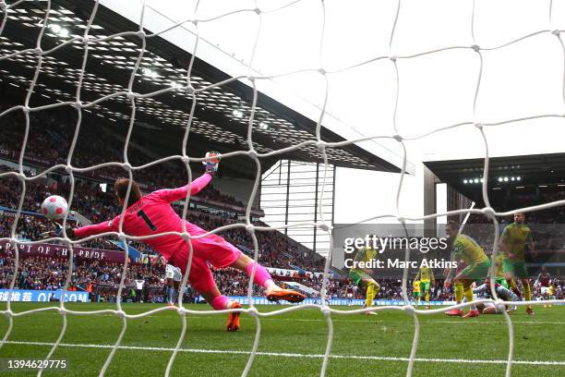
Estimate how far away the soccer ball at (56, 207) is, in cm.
473.4
